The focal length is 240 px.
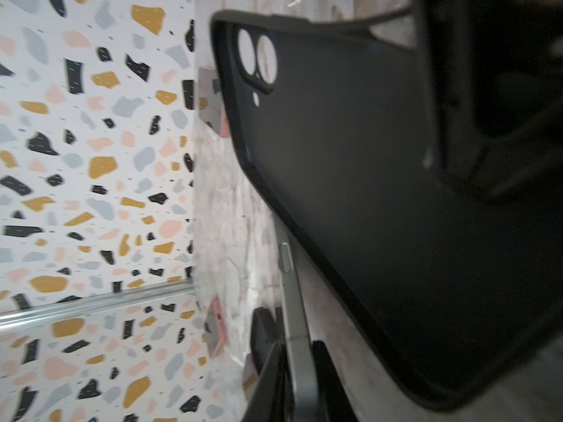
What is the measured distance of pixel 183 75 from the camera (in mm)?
530

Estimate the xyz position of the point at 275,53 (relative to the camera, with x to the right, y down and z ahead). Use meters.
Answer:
(-0.002, -0.058, 0.097)

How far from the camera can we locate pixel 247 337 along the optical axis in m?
0.304

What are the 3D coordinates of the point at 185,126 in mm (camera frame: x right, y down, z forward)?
(-221, -182, 577)

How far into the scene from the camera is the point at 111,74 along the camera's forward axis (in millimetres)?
485

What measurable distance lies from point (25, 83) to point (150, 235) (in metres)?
0.359

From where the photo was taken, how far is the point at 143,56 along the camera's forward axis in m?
0.491

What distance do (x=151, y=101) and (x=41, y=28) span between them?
165mm

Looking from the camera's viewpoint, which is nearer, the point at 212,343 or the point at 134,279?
the point at 212,343

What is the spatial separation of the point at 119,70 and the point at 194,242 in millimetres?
383

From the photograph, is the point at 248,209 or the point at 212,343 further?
the point at 212,343

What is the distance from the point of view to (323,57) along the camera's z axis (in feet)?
0.247

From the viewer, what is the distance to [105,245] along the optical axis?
634mm

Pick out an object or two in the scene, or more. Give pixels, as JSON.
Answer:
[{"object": "empty black phone case", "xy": [348, 183]}]

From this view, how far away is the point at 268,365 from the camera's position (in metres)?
0.077

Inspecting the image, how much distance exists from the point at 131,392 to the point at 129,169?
47.6 centimetres

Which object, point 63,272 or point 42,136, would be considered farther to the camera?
point 63,272

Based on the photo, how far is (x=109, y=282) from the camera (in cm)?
68.5
